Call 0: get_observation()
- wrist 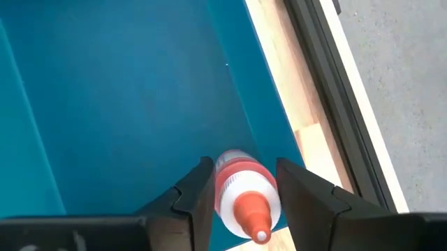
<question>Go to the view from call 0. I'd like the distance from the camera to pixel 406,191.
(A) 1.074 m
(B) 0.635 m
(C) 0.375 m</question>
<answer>(A)</answer>
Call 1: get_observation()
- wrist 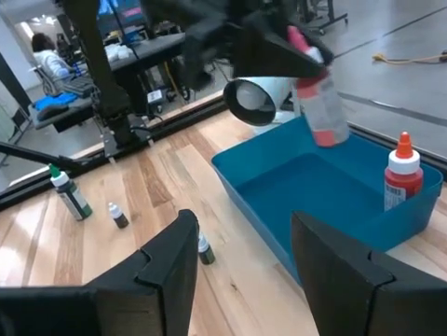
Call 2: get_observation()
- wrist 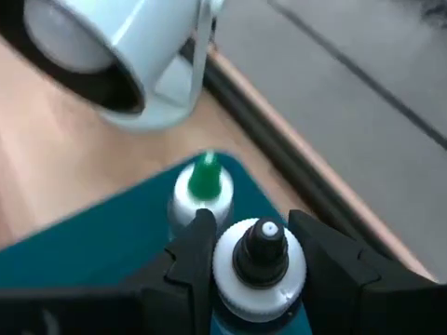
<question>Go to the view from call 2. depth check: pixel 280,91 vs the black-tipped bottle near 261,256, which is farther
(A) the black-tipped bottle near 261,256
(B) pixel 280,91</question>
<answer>(B)</answer>
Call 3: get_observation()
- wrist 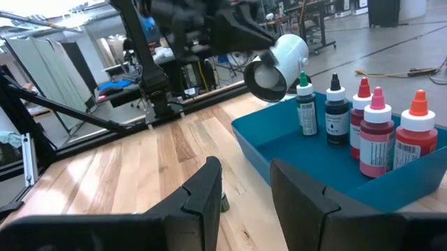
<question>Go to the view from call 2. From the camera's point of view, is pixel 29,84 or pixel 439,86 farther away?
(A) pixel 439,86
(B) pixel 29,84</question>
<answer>(A)</answer>
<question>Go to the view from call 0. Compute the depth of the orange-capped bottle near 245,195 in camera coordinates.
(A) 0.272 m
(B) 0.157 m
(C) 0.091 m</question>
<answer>(C)</answer>
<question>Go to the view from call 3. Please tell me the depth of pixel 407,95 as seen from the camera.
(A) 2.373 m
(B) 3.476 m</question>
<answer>(A)</answer>
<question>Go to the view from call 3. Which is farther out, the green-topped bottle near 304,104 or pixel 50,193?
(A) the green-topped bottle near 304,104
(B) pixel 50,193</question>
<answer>(B)</answer>
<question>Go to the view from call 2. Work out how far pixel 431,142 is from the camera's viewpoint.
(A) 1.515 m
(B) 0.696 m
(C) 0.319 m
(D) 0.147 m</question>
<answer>(A)</answer>
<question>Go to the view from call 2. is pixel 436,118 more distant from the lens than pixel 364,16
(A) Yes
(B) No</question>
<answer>(B)</answer>
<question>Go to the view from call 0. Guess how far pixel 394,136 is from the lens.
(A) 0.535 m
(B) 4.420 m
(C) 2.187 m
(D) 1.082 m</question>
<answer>(D)</answer>
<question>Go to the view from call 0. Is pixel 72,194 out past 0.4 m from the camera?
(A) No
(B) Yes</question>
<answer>(A)</answer>
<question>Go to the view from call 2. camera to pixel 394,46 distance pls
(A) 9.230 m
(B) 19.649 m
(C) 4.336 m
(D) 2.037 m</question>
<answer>(D)</answer>
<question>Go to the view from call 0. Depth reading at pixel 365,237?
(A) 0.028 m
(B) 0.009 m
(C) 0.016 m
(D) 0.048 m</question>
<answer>(D)</answer>
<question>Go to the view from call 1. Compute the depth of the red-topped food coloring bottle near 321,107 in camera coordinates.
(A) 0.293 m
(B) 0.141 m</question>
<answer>(A)</answer>
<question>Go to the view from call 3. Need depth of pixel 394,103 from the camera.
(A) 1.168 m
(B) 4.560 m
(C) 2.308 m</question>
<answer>(C)</answer>
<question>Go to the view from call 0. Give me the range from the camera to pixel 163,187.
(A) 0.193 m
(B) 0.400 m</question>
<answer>(A)</answer>
